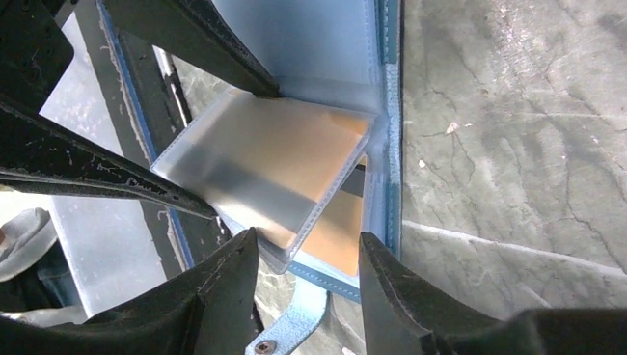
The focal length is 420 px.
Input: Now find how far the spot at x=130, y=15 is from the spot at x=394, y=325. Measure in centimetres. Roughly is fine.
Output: approximately 15 cm
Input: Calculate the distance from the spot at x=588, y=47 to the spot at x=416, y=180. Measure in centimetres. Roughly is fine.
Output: approximately 7 cm
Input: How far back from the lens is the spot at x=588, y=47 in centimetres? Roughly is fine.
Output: approximately 10 cm
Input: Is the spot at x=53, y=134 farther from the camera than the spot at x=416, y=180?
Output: no
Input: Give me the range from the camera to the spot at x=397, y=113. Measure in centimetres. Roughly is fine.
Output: approximately 14 cm
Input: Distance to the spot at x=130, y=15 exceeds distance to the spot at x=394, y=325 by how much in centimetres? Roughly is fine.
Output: approximately 9 cm
